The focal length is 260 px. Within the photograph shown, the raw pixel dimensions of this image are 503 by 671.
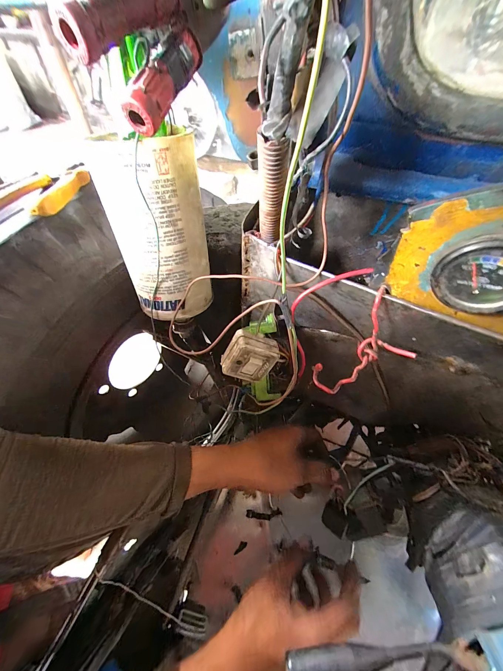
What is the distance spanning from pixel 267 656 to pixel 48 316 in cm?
38.1

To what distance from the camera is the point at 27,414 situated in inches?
10.80

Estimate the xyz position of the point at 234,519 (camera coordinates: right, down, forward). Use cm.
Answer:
(-4.4, 47.3, 67.3)

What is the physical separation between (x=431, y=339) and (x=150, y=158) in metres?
0.27

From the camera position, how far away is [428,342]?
9.25 inches

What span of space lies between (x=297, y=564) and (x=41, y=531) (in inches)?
10.13

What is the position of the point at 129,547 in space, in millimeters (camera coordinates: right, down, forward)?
(-262, 453, 559)

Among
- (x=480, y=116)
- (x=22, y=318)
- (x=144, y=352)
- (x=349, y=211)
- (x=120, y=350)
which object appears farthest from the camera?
(x=144, y=352)

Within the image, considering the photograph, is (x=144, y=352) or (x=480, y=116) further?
(x=144, y=352)

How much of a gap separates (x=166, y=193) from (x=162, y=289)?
8.8cm

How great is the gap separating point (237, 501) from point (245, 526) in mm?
58

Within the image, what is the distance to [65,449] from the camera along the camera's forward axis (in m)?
0.24

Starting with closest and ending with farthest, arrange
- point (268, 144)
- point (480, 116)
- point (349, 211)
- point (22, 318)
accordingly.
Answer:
1. point (268, 144)
2. point (480, 116)
3. point (22, 318)
4. point (349, 211)

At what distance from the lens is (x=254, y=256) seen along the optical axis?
0.28 metres

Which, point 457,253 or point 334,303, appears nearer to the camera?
point 457,253

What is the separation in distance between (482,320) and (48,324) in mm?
376

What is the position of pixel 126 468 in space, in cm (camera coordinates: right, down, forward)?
(-11.7, 12.4, 24.4)

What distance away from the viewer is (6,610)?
0.38m

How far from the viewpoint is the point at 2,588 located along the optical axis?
0.37m

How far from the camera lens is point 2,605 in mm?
371

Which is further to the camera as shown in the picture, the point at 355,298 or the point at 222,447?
the point at 222,447

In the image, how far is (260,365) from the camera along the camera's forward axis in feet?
0.86

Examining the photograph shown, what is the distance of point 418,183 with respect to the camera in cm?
21.6
